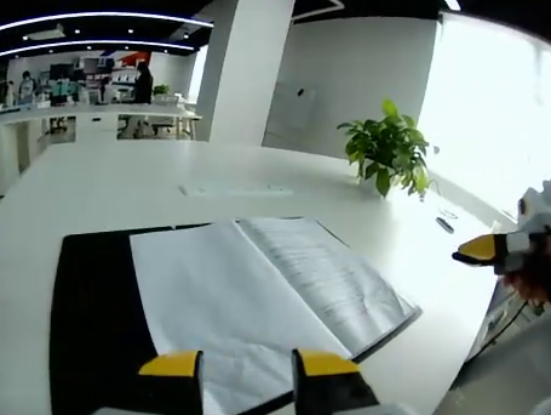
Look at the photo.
Query: Camera-to-surface at (84, 101) range? Tell me briefly.
Result: I'd estimate 7.4 feet.
Query: What distance separates the potted plant at pixel (390, 148) from the camera? Tell me briefly.
Result: It's about 2.8 feet away.
Query: Roughly how much farther back than the surface at (228, 397) is the surface at (52, 81)? Tell me briefly.
Result: Something like 9.9 feet.
Query: How far from the camera would you say the surface at (314, 32) is? Tell me briefly.
Result: The surface at (314, 32) sits about 10.7 feet away.
Query: Out of the surface at (197, 131) and the surface at (205, 21), which is closer in? Tell me briefly.
Result: Closer: the surface at (197, 131)
Query: Say the depth of the surface at (262, 136). Tell me briefly.
Result: It's about 10.5 feet away.
